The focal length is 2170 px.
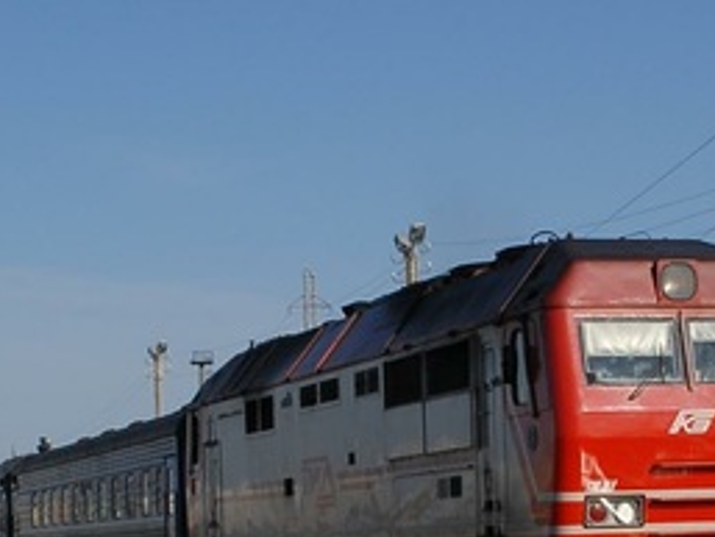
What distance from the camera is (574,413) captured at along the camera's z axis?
1768 cm

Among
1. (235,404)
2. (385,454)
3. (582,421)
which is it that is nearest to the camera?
(582,421)

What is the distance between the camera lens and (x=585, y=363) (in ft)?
58.9

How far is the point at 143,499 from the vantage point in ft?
117

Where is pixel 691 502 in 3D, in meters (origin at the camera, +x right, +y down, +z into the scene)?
(2.79, 1.95, 18.00)

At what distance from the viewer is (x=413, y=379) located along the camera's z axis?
2102cm

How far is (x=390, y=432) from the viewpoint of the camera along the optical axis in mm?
21673

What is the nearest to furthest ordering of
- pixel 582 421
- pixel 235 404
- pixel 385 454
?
pixel 582 421 < pixel 385 454 < pixel 235 404

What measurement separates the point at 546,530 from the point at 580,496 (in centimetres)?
40

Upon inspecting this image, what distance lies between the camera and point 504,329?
18.8 metres

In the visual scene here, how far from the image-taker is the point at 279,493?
26.3m

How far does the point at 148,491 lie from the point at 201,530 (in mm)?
4146

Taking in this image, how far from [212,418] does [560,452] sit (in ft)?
43.5

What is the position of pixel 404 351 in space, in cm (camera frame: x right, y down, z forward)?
(46, 81, 2116)

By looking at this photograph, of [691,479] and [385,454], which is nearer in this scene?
[691,479]

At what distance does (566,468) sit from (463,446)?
2.21 metres

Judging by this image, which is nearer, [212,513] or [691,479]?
[691,479]

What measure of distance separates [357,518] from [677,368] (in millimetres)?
5475

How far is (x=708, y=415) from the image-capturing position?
18138 mm

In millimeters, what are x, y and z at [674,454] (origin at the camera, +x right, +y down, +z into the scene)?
(2646, 1556, 18002)

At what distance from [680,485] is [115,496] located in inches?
852

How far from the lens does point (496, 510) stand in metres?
18.8
